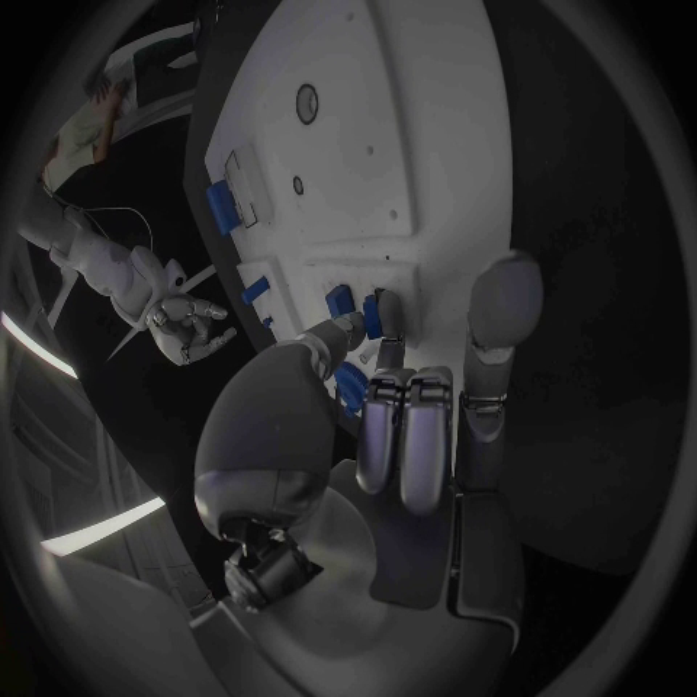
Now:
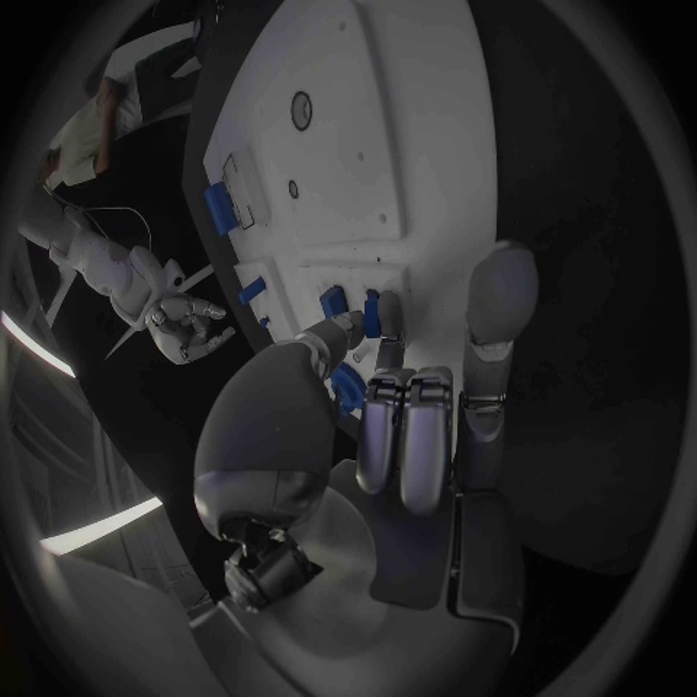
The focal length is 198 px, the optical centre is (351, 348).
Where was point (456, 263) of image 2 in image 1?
[469, 262]
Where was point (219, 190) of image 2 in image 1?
[221, 189]
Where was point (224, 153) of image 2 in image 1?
[226, 150]
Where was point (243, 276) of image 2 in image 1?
[245, 276]
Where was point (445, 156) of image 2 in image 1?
[458, 150]
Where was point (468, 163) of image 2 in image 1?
[482, 158]
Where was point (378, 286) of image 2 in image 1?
[387, 285]
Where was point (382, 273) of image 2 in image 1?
[391, 272]
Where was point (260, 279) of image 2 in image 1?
[263, 278]
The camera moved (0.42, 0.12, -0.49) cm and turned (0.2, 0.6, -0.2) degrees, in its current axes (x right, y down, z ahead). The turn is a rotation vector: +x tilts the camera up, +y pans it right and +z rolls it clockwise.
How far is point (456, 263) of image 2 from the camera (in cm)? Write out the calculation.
In image 1: (469, 262)
Lens distortion: too large to triangulate
Depth by eye ≈ 10.0 cm
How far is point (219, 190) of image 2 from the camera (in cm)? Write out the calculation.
In image 1: (221, 189)
Lens distortion: too large to triangulate
Depth by eye ≈ 21.1 cm
